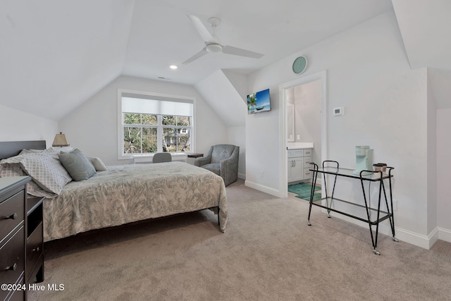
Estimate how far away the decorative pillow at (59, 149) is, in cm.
282.6
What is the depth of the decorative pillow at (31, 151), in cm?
221.9
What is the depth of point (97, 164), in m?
2.951
